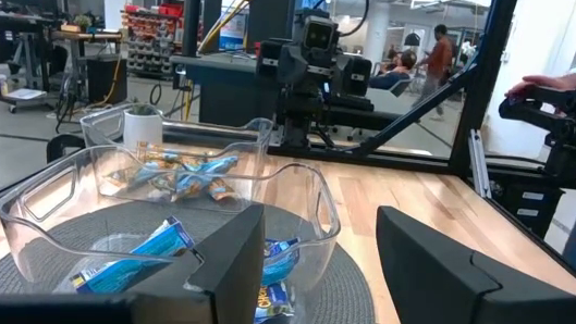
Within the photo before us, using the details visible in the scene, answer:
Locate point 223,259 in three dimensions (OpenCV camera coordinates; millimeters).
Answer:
(-13, 20, 71)

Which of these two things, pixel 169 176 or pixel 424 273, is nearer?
pixel 424 273

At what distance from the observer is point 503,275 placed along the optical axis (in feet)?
0.21

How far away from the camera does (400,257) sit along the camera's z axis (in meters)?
0.09

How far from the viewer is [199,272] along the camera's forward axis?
0.07 meters

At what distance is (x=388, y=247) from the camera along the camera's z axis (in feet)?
0.31

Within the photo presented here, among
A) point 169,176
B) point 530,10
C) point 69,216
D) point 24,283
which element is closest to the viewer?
point 24,283

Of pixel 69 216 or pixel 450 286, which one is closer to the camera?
pixel 450 286

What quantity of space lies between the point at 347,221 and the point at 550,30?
10.299 feet

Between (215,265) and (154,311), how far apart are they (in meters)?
0.03

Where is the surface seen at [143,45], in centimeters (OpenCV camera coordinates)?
(-121.2, -98.0, 292.8)

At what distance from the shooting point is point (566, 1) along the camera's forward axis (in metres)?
2.56

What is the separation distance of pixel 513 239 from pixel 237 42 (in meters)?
0.84

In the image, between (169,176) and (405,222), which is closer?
(405,222)

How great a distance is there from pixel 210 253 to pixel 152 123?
1.686 feet

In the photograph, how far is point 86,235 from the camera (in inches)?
13.49

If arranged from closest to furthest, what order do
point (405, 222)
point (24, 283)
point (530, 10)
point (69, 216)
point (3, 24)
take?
point (405, 222)
point (24, 283)
point (69, 216)
point (3, 24)
point (530, 10)

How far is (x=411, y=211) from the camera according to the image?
0.46 m

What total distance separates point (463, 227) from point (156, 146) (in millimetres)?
448

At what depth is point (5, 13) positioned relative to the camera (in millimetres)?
2164

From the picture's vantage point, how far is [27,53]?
235.4 cm

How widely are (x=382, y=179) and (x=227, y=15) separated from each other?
67.5 cm

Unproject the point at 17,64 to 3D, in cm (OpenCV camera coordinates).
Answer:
(-188.0, -67.9, 242.6)
